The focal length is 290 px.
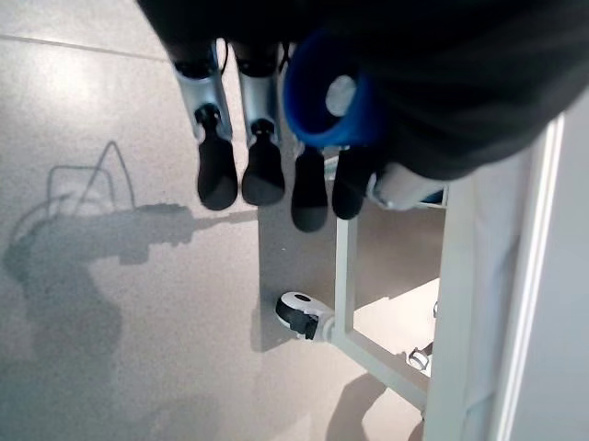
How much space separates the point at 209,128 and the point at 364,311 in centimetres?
78.2

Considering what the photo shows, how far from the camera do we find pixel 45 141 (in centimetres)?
42.3

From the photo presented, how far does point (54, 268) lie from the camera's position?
0.450 meters

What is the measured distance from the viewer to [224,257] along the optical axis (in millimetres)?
590

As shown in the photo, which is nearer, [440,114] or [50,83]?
[440,114]

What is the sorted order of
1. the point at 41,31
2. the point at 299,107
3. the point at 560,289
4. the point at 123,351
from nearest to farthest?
the point at 299,107 → the point at 560,289 → the point at 41,31 → the point at 123,351

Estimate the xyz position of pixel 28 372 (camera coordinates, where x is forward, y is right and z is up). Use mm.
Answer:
(460, -437, -219)

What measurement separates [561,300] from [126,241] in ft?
1.870

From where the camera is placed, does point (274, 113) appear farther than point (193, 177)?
No

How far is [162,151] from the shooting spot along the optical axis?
507 mm

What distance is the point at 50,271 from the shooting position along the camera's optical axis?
1.466 feet

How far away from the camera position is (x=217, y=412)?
24.81 inches

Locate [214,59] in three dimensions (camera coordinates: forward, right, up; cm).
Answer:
(10.3, -3.0, 6.3)

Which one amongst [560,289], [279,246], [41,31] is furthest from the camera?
[279,246]

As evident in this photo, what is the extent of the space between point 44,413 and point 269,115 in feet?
2.153

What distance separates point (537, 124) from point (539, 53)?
18 millimetres

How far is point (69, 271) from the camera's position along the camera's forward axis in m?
0.459

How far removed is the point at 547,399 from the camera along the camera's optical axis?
23.1 cm

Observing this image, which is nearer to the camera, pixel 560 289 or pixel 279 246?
pixel 560 289

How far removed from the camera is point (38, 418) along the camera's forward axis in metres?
0.479

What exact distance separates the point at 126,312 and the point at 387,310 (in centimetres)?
68.3

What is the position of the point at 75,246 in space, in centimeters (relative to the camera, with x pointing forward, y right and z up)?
(45.9, -35.5, -1.6)

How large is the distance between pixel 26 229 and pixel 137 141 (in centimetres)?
20.8
